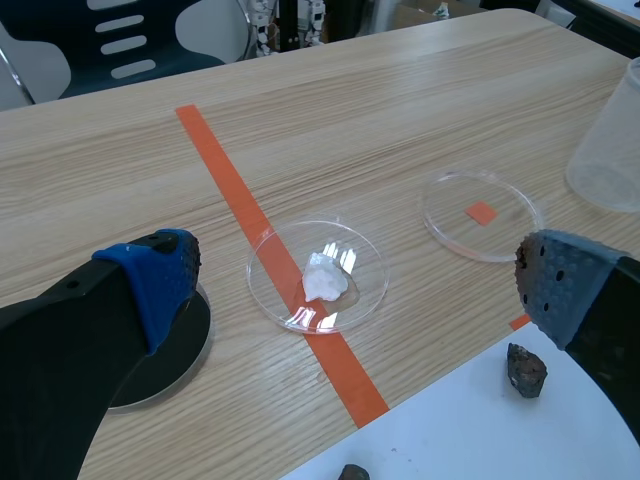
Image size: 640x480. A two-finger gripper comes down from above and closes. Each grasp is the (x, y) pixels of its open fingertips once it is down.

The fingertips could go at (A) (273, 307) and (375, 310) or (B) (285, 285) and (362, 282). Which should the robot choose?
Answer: B

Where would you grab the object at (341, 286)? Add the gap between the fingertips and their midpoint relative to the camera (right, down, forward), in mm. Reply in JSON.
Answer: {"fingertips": [[285, 277], [363, 285]], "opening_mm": 50, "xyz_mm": [1, 22, 251]}

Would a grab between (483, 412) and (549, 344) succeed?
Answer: Yes

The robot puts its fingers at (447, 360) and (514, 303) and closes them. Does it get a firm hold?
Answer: No

